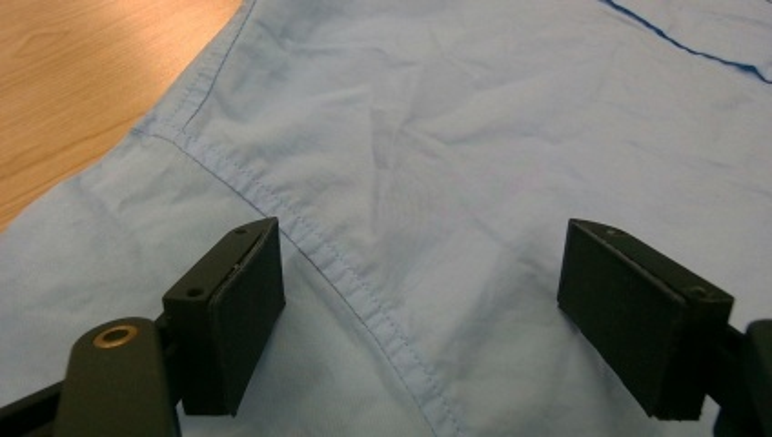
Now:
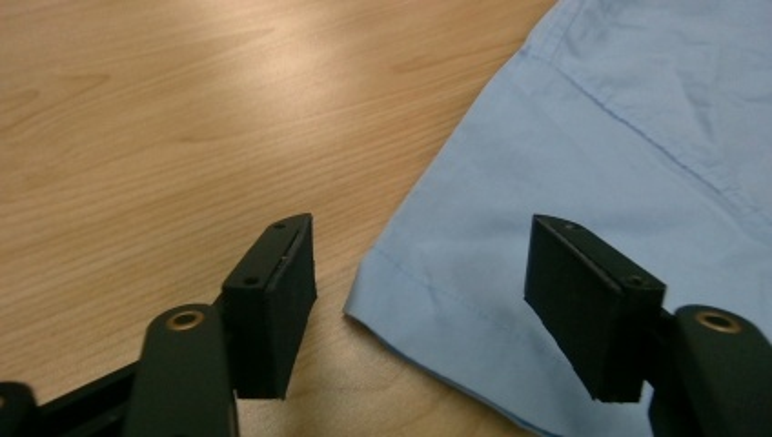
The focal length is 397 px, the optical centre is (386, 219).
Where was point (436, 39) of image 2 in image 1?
[57, 117]
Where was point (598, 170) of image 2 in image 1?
hidden
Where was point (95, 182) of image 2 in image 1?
out of view
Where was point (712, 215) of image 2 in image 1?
[345, 366]
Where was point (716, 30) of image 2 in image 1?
[440, 36]
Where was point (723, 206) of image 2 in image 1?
[366, 345]
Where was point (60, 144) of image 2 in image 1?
out of view
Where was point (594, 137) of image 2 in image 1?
hidden
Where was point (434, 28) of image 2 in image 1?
[62, 98]
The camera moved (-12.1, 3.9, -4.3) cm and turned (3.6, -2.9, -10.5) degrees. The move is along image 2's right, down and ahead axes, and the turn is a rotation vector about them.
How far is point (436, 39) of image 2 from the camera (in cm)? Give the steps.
Match in image 1: (57, 117)
Lens distortion: small
Without the rotation = (57, 117) rotated by (-3.6, 2.9, 10.5) degrees = (115, 93)
Disparity in x = 115 - 436 = -321 px
Pixels from centre = 115 - 386 = -271 px
Depth = (focal length · move right - pixels from centre · move ahead) / disparity = (397 · (-12.1) - (-271) · (-4.3)) / (-321) = (-4803.7 - 1165.3) / (-321) = -5969 / (-321) = 18.6 cm
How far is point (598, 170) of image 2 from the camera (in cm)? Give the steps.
Match in image 1: hidden, so can't triangulate
Estimated depth ≈ 14.1 cm
